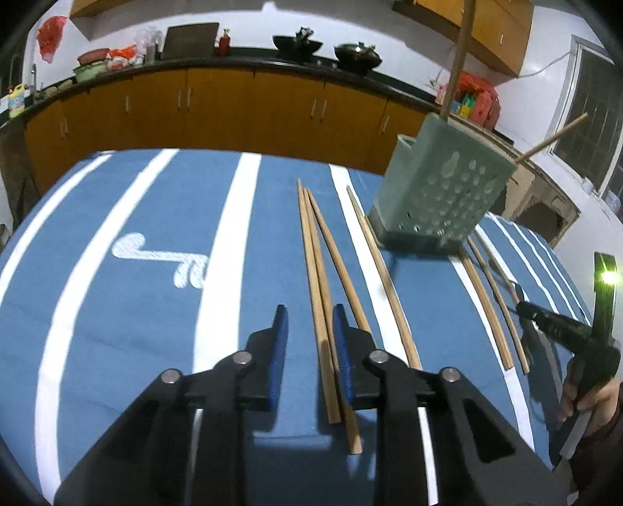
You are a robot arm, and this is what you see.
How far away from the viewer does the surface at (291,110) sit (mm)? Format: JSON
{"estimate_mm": 1139}
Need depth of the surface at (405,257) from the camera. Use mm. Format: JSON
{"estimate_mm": 241}
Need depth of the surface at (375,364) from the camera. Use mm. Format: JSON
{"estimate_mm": 73}
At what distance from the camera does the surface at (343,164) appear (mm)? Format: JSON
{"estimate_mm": 1423}
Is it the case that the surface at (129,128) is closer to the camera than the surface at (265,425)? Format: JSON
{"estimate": false}
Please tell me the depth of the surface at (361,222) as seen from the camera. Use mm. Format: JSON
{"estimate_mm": 260}
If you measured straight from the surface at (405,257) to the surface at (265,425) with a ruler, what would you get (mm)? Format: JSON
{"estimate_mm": 205}
